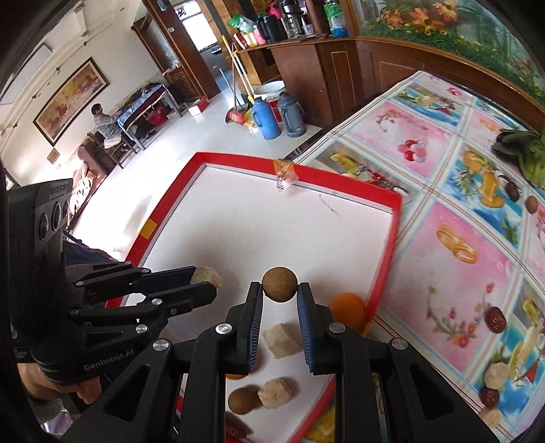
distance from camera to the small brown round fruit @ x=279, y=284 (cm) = 11.4
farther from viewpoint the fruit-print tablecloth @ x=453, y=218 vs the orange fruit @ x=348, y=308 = fruit-print tablecloth
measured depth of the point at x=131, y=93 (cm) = 278.7
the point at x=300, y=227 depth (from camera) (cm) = 20.0
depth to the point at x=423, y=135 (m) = 0.222
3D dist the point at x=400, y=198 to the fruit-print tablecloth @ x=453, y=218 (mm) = 78
